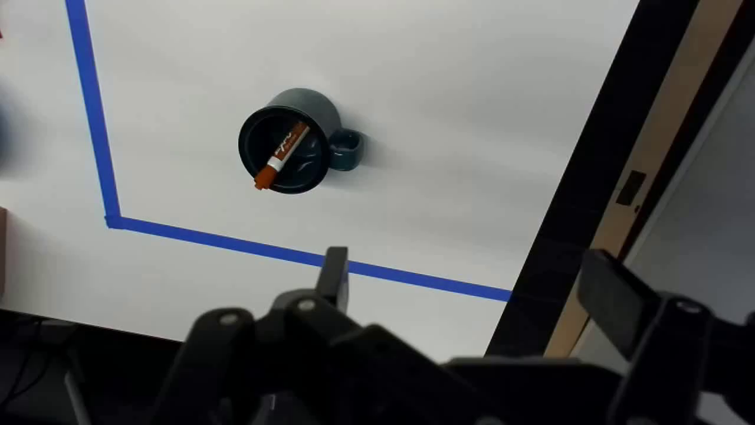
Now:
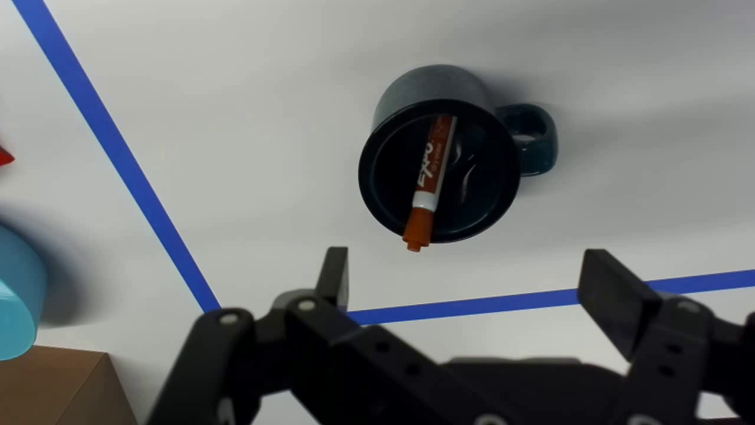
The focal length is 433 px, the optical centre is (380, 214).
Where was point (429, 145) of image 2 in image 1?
[289, 133]
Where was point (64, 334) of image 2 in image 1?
out of view
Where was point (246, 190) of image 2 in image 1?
[169, 122]
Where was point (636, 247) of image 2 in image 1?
[409, 247]
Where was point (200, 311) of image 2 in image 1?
[101, 199]
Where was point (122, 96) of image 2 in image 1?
[105, 29]
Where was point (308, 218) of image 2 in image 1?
[206, 156]
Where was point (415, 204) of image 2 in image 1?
[269, 163]
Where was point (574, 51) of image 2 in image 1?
[391, 113]
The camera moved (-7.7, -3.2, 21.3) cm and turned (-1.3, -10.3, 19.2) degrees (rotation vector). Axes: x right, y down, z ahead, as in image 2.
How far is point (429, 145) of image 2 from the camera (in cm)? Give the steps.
Match in image 1: (289, 133)
Lens distortion: small
Without the rotation = (289, 133) rotated by (1.3, 10.3, -19.2) degrees = (344, 146)
Disparity in x = 344 - 429 = -85 px
Pixels from centre = 344 - 380 = -36 px
Depth = (focal length × move right - pixels from centre × move ahead) / disparity = (433 × (-7.7) - (-36) × 21.3) / (-85) = (-3334.1 - (-766.8)) / (-85) = -2567.3 / (-85) = 30.2 cm
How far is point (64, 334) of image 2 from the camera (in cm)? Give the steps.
Match in image 1: out of view, so can't triangulate
Depth by eye ≈ 54.4 cm
